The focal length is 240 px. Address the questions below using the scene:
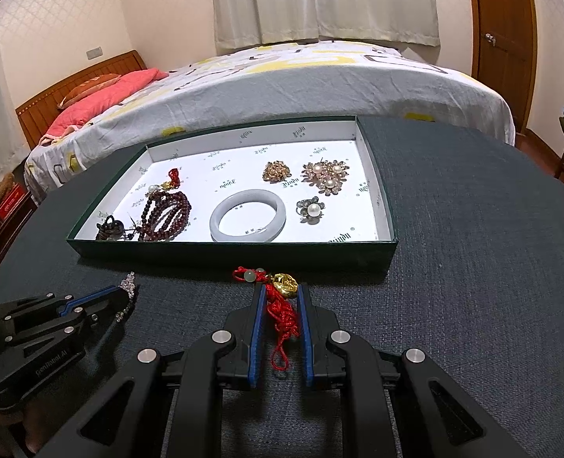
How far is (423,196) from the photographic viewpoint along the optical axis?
0.213 m

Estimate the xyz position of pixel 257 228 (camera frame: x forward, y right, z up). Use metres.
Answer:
(0.208, -0.021, 0.000)

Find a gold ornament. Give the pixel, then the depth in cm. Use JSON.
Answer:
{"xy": [285, 286], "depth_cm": 12.4}

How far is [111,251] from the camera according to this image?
0.615 feet

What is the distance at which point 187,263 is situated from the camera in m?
0.179

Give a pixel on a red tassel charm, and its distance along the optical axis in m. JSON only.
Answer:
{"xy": [282, 311], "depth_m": 0.115}

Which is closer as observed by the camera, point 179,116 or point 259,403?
point 259,403

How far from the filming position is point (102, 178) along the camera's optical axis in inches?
15.94

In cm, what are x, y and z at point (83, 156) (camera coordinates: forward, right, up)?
(63.4, -72.1, 26.5)

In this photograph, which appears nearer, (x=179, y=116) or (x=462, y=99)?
(x=462, y=99)

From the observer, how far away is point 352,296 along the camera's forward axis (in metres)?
0.153

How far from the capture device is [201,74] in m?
0.761

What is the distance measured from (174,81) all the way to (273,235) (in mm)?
1051

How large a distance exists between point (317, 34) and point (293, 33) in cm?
17.2

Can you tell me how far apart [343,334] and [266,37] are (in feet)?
6.263

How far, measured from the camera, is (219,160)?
12.23 inches

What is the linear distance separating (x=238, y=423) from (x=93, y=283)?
0.654ft

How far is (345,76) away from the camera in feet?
1.312

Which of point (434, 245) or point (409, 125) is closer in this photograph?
point (434, 245)

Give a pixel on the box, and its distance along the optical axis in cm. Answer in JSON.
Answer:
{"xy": [235, 252], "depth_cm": 15.8}
